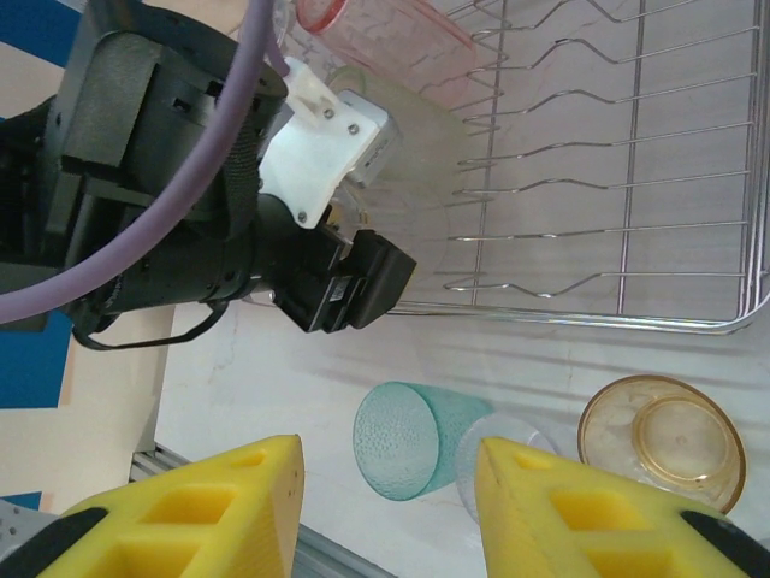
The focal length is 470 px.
> distance gripper fingertips→the teal cup? No need to be exact.
approx. 220 millimeters
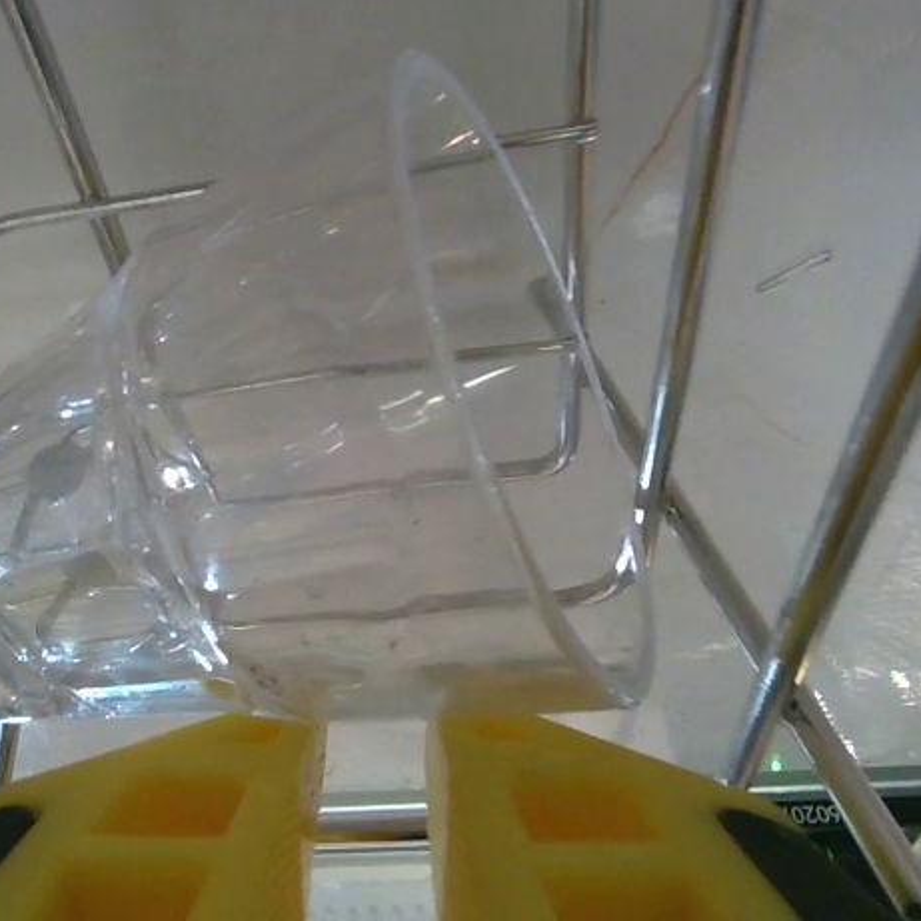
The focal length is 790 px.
> distance gripper fingertips→the dish rack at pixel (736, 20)? No need to be exact.
approx. 106 millimeters
